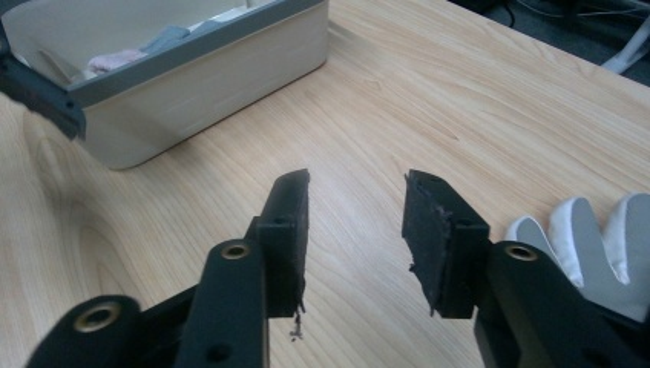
The camera is separated from the surface at (177, 233) by two hundred forty-seven millimetres.
The surface at (227, 120) lies at roughly three hundred sixteen millimetres from the camera.
The distance between the lens and the surface at (45, 262) is two hundred thirty-eight millimetres.
The surface at (32, 310) and the surface at (166, 126) sit about one hundred fifty-five millimetres from each other.
